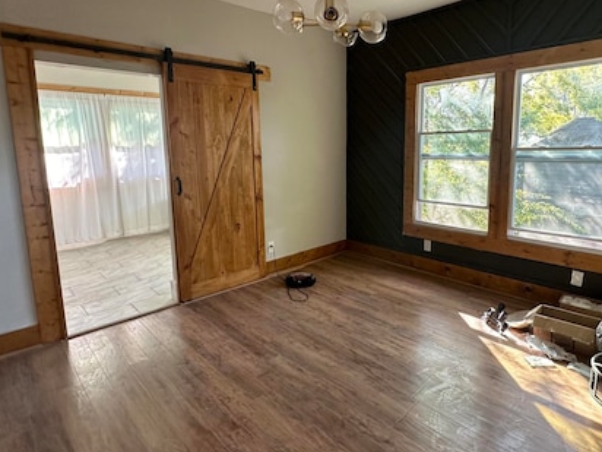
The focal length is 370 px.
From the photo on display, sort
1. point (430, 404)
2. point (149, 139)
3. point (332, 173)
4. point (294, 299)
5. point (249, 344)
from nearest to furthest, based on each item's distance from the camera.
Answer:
point (430, 404), point (249, 344), point (294, 299), point (332, 173), point (149, 139)

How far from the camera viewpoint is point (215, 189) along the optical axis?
12.4 feet

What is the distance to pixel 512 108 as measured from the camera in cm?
317

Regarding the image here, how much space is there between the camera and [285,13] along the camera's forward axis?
6.27 feet

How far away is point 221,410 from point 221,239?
1.95m

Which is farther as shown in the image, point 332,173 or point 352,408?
point 332,173

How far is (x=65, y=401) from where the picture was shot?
7.97ft

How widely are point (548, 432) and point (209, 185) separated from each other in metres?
3.22

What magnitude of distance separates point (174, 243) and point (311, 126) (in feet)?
6.72

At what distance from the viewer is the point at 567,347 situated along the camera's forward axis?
2489 mm

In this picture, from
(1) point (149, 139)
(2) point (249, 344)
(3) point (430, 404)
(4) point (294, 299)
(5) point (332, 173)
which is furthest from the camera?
(1) point (149, 139)

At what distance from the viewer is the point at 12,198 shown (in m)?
2.90

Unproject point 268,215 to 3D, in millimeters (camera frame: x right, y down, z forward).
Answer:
(-335, -132, 4278)

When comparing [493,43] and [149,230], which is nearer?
[493,43]

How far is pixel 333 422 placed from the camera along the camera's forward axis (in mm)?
2045

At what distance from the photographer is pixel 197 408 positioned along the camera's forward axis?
2258 mm

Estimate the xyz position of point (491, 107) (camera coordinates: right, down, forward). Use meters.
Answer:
(1.88, -1.16, 3.36)

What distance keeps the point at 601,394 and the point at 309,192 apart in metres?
3.34

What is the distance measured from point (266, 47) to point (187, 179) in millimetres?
1628

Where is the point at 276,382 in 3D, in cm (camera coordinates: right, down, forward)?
(-13, 97, 243)

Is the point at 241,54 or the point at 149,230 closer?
the point at 241,54

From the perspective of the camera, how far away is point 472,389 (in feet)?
7.18

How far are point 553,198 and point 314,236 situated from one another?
8.86 feet
